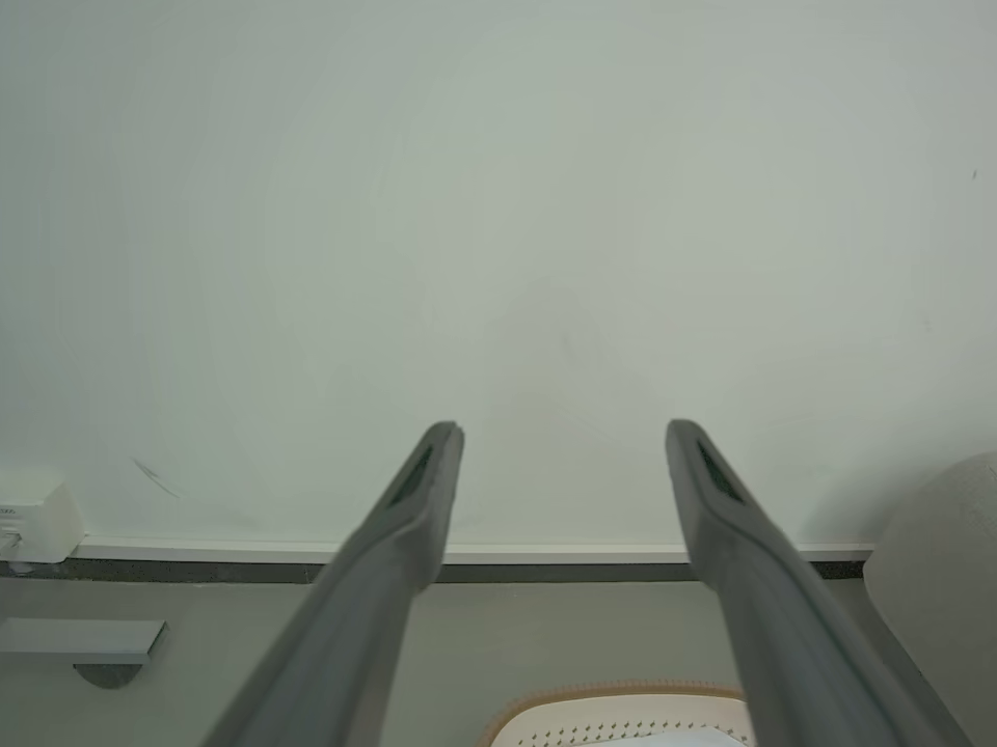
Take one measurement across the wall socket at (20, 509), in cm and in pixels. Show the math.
True size: about 11.5 cm
Edges: (2, 473), (47, 562)
Apparent size = sqrt((47 - 2)^2 + (562 - 473)^2) = 100 px
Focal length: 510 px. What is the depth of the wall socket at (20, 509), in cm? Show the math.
Distance from the camera = focal length * true size / apparent size = 510 * 11.5 / 100 = 58.6 cm
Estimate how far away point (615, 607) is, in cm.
72.2
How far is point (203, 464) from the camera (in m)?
0.59
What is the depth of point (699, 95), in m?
0.46
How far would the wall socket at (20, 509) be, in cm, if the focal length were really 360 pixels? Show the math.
Distance from the camera = focal length * true size / apparent size = 360 * 11.5 / 100 = 41.4 cm
